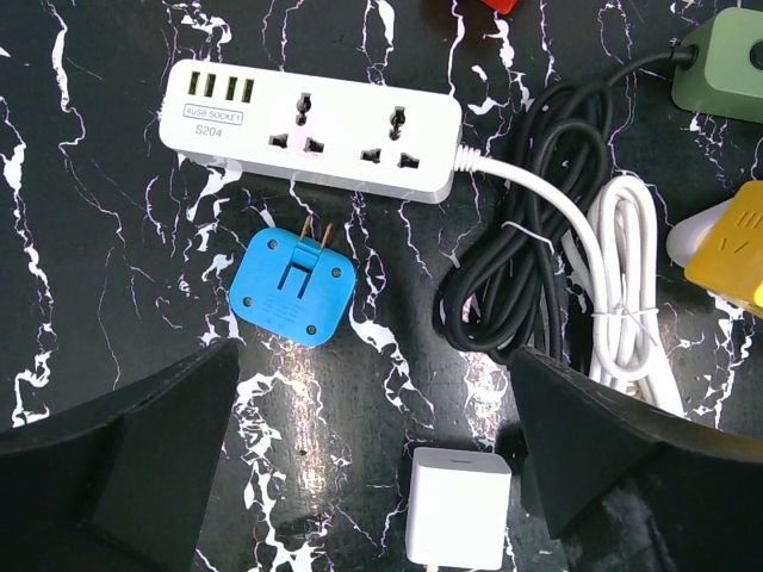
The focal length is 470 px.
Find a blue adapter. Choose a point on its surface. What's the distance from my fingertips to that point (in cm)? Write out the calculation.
Where the fingertips would meet: at (377, 350), depth ≈ 14.9 cm
Blue adapter: at (292, 286), depth ≈ 26.6 cm
Forward = object depth − fingertip depth = 26.6 − 14.9 = 11.7 cm
Right of the fingertips ≈ -5.0 cm
Down from the fingertips ≈ -2.1 cm
Straight-line distance = √(forward² + right² + down²) = √(11.7² + (-5.0)² + (-2.1)²) = 12.9 cm
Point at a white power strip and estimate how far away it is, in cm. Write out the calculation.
Location: (366, 137)
Opposite edges: (163, 105), (454, 151)
Span in pixels = √((454 − 163)² + (151 − 105)²) = 295 px
True span ≈ 15.4 cm
Depth = focal length × true span ÷ span in pixels = 470 × 15.4 ÷ 295 = 24.5 cm
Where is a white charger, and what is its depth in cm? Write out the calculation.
Location: (459, 487)
Opposite edges: (409, 506), (505, 515)
Span in pixels = √((505 − 409)² + (515 − 506)²) = 96 px
True span ≈ 5.3 cm
Depth = focal length × true span ÷ span in pixels = 470 × 5.3 ÷ 96 = 25.9 cm
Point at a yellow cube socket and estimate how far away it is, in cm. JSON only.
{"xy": [727, 265], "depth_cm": 22.2}
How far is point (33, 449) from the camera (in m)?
0.060
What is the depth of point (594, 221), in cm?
25.5
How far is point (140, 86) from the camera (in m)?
0.277
